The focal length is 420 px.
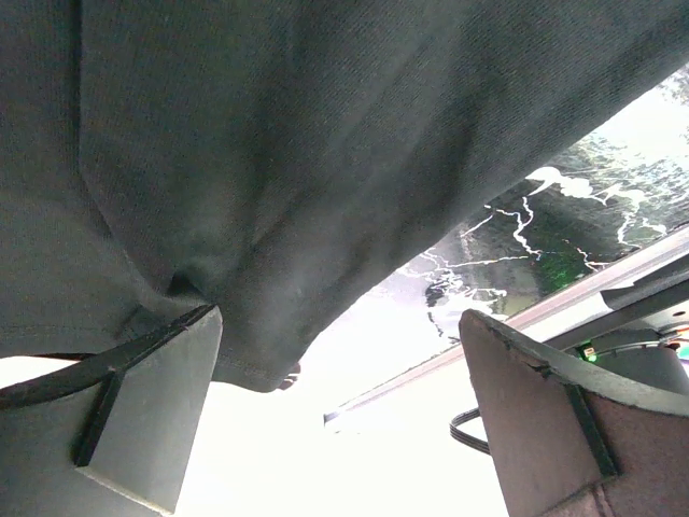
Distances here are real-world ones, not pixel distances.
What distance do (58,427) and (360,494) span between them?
0.465 metres

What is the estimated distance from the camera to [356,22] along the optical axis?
0.300ft

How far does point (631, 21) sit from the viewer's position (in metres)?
0.094

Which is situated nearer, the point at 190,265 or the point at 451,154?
the point at 451,154

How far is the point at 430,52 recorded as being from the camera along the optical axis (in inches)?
3.91

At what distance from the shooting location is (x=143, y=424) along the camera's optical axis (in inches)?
3.65

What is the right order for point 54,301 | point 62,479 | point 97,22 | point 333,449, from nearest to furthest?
point 62,479
point 97,22
point 54,301
point 333,449

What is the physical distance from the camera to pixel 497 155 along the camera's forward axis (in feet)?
0.389

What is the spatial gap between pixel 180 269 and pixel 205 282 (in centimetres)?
1.5

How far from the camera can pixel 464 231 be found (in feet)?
0.557

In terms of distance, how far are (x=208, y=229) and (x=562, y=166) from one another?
0.411ft

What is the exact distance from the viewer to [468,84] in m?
0.108

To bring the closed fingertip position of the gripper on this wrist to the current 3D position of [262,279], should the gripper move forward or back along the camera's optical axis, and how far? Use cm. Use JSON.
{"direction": "forward", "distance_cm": 2.1}

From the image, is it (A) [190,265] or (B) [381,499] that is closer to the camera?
(A) [190,265]

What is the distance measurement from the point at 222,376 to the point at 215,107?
0.474ft

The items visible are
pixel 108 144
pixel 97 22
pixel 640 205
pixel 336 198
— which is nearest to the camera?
pixel 97 22

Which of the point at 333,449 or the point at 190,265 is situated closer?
the point at 190,265

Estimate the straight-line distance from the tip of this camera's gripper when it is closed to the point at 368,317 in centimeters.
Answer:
8.5

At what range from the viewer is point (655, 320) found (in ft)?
0.818

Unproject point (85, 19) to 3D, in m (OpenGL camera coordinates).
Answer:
(-0.056, 0.052, -0.089)

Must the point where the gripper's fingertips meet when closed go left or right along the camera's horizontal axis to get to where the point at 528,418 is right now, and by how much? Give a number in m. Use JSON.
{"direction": "right", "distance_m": 0.044}

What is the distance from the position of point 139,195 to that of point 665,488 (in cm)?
14.3

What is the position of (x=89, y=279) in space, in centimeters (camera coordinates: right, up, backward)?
(-11.3, -0.8, -18.3)

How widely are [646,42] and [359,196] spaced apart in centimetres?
8.4

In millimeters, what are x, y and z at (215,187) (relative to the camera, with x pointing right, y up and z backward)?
(-42, 24, -136)

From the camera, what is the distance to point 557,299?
9.14 inches

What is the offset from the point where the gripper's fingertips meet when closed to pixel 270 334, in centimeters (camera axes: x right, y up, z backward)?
(-3.4, -1.5, -5.1)
